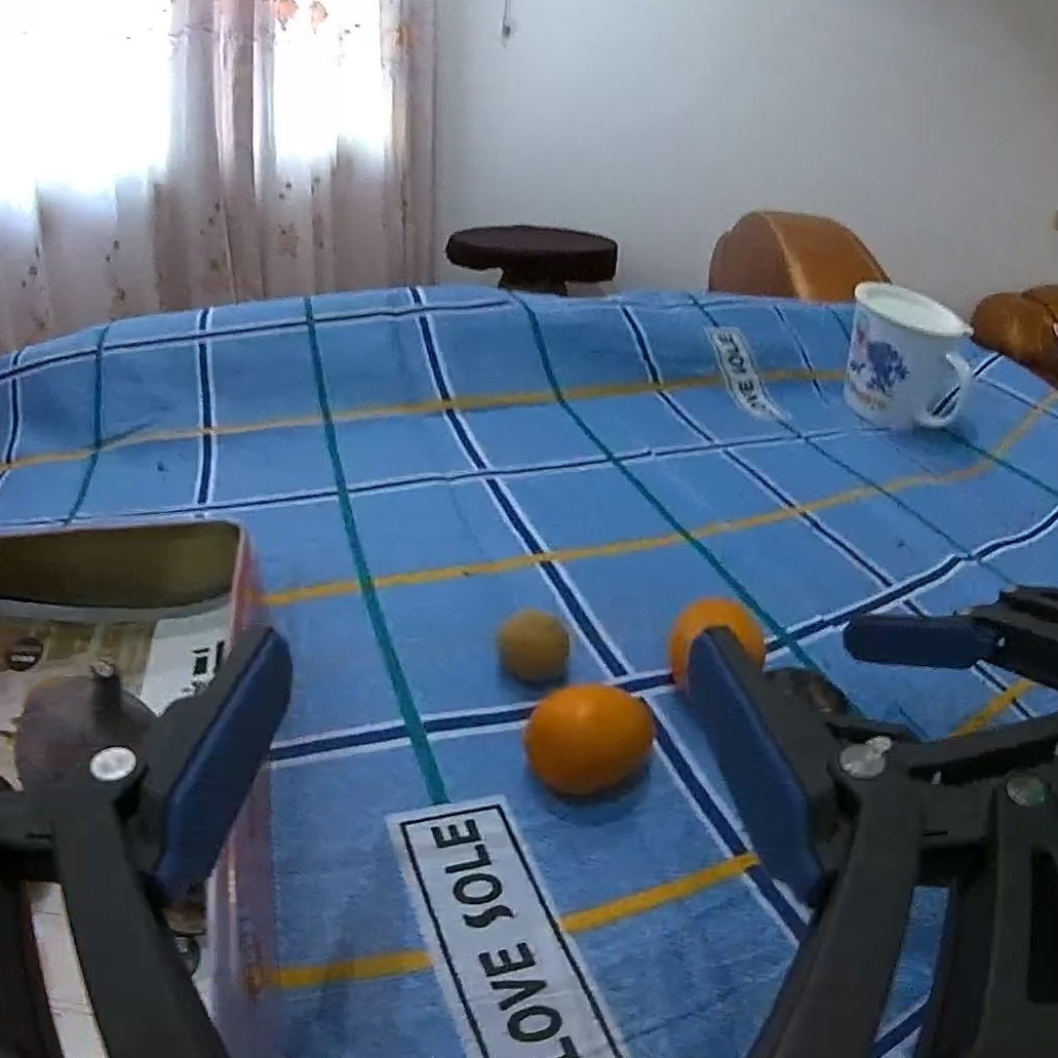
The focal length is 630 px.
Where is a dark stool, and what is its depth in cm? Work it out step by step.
Position in the image: (535, 258)
Edges: (447, 250), (615, 267)
Span in pixels = √((615 − 447)² + (267 − 250)²) = 169 px
Real span ≈ 57.6 cm
Distance = focal length × real span / span in pixels = 630 × 57.6 / 169 = 214.7 cm
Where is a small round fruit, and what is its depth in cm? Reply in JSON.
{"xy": [586, 739], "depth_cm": 16.7}
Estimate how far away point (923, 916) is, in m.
0.118
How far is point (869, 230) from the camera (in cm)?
207.5
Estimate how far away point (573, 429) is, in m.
0.390
